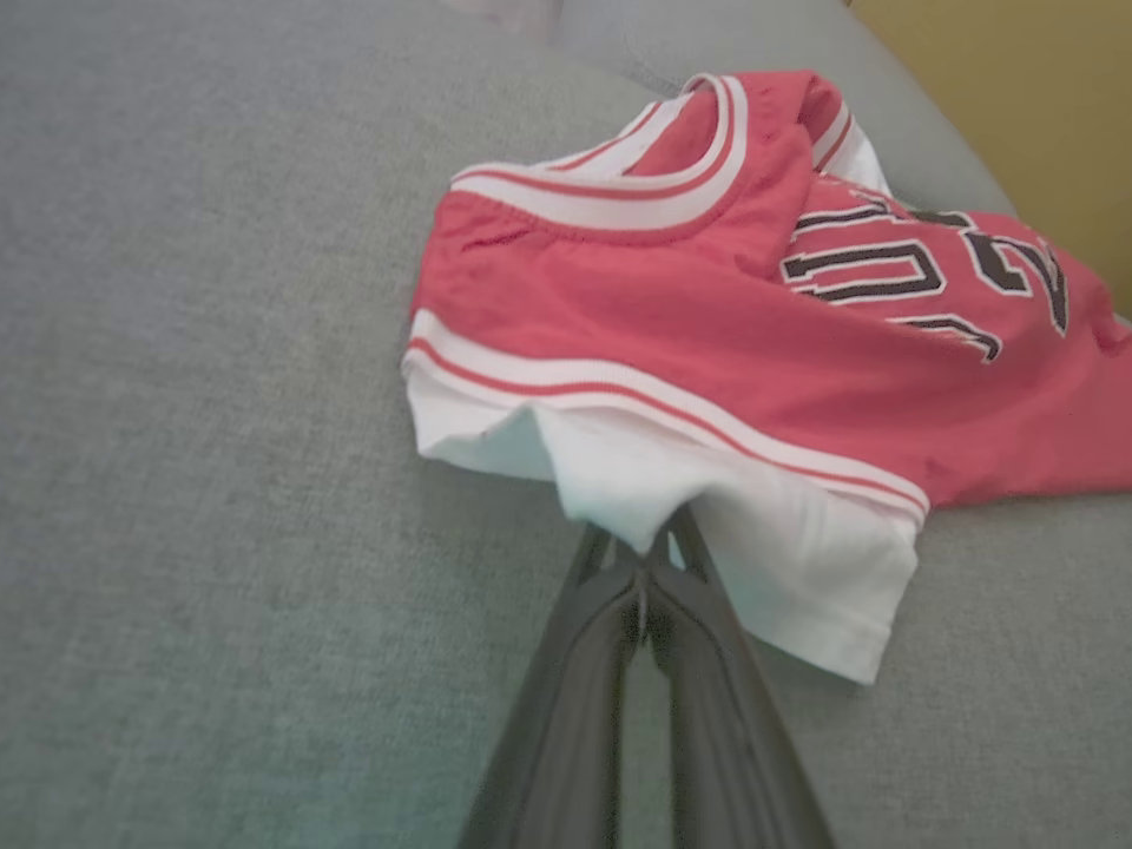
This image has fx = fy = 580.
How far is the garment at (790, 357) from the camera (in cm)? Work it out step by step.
True size ≈ 23.7 cm
Endpoints: (456, 176), (1040, 493)
Apparent size = √((1040 − 456)² + (493 − 176)²) = 664 px
Depth = focal length × true size ÷ apparent size = 580 × 23.7 ÷ 664 = 20.7 cm
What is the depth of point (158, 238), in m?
0.141
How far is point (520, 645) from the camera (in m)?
0.126
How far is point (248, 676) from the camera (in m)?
0.105
